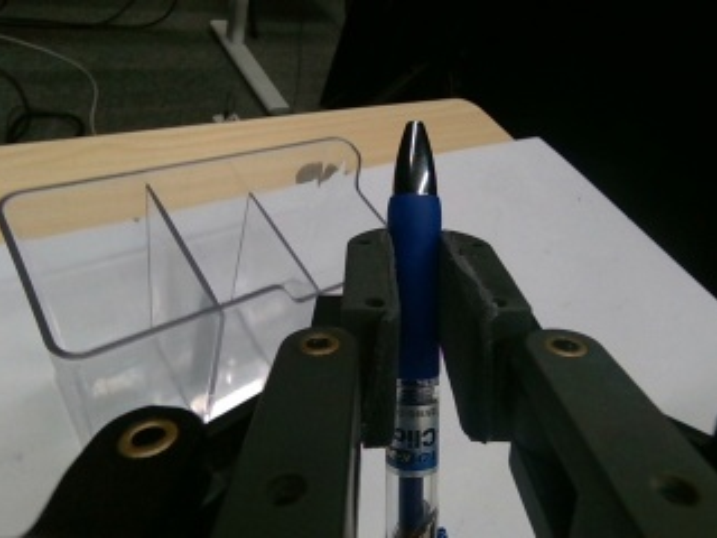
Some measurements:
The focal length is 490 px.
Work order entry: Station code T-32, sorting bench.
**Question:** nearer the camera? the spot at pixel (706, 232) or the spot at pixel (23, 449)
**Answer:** the spot at pixel (23, 449)

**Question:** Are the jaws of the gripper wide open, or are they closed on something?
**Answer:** The jaws of the gripper are closed on an object.

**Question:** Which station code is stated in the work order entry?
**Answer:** The stated station code is T-32.

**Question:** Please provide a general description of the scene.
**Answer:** A dark gripper holds a blue pen with a shiny metallic tip upright above a table partly covered by a white sheet. A clear container with internal dividers stands to the left. Cables and a light-coloured support are visible on the floor in the background.

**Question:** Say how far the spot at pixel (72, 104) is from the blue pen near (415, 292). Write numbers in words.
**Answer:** one hundred forty-one centimetres

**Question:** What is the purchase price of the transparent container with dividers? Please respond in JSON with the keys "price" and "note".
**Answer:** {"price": null, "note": "The purchase price cannot be determined from the photo."}

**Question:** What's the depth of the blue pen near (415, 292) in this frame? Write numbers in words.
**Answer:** nine centimetres

